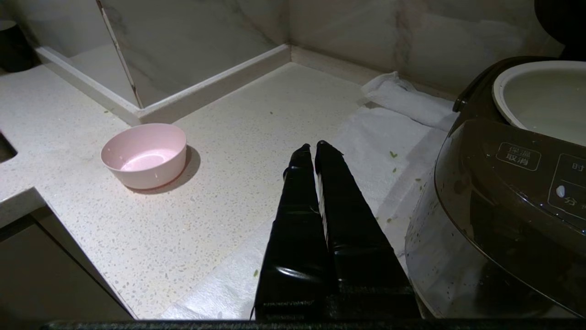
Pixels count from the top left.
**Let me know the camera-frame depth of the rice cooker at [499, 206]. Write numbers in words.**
Sixteen centimetres

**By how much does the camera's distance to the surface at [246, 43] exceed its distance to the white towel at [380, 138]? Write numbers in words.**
Fourteen centimetres

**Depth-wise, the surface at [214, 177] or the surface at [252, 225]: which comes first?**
The surface at [252, 225]

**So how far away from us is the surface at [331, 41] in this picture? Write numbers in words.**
Sixty-seven centimetres

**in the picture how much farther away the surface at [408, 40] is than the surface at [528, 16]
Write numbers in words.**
Thirteen centimetres

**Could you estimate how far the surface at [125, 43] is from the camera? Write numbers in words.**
Forty-five centimetres

